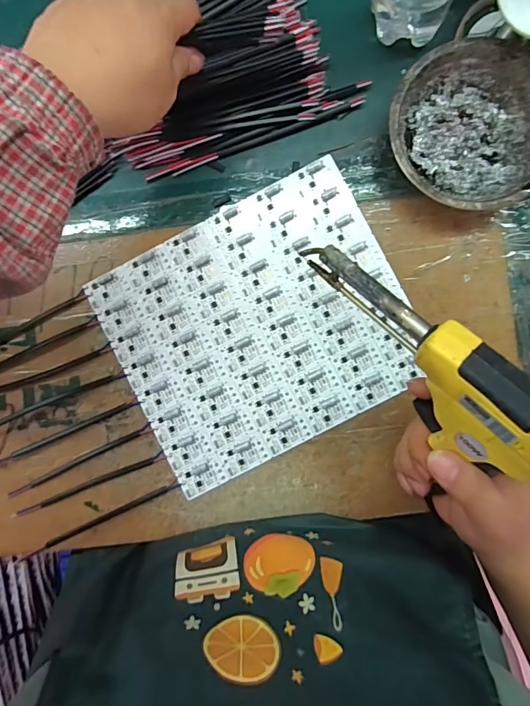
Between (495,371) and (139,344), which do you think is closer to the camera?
(495,371)

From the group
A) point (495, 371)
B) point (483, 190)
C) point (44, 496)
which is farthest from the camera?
point (44, 496)

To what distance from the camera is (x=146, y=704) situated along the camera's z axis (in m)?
0.230

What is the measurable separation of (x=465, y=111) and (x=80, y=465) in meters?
0.425

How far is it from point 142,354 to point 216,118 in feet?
0.686

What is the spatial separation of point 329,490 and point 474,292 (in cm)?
20.3

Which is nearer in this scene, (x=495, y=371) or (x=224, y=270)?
(x=495, y=371)

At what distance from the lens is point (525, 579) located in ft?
0.966

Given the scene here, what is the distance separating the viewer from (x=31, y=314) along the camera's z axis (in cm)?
36.8

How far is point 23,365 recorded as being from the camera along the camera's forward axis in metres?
0.375

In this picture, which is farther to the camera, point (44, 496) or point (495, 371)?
point (44, 496)

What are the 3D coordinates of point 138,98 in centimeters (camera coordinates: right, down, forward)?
(-7.3, -14.9, 23.2)

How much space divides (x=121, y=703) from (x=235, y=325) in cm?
24.0

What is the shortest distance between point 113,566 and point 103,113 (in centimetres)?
33.0

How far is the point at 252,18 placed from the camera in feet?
1.050

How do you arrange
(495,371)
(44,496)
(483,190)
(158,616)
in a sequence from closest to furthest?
(495,371), (158,616), (483,190), (44,496)

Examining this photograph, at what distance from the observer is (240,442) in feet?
1.184

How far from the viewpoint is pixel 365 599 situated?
0.284 metres

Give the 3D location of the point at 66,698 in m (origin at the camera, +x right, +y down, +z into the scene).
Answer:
(-0.105, 0.181, 0.246)

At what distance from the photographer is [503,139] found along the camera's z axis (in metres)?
0.322

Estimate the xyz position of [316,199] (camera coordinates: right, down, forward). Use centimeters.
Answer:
(4.4, -13.1, 34.0)

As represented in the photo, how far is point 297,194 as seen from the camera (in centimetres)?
34.1

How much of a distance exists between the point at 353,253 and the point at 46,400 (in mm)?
290
